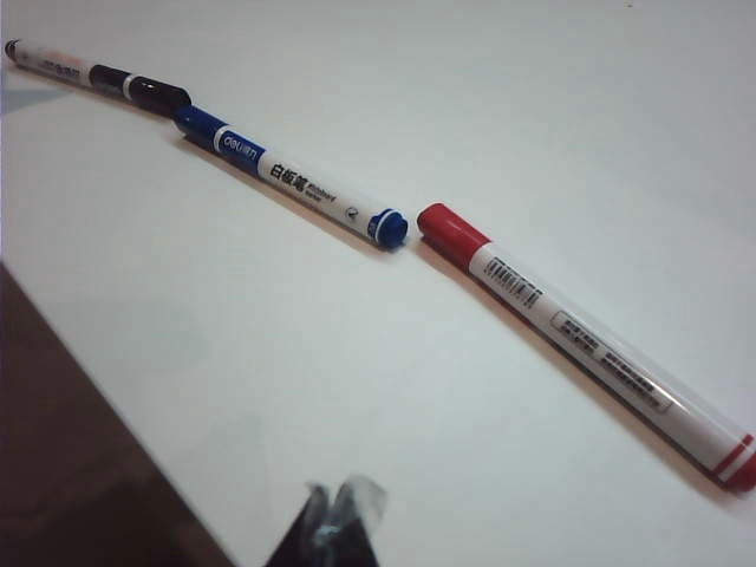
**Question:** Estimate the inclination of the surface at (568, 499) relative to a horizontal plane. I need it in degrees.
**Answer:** About 0 deg.

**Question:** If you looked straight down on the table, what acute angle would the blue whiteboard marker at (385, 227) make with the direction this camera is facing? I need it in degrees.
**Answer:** About 49 deg.

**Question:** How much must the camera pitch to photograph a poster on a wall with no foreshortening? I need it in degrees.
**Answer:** About 50 deg.

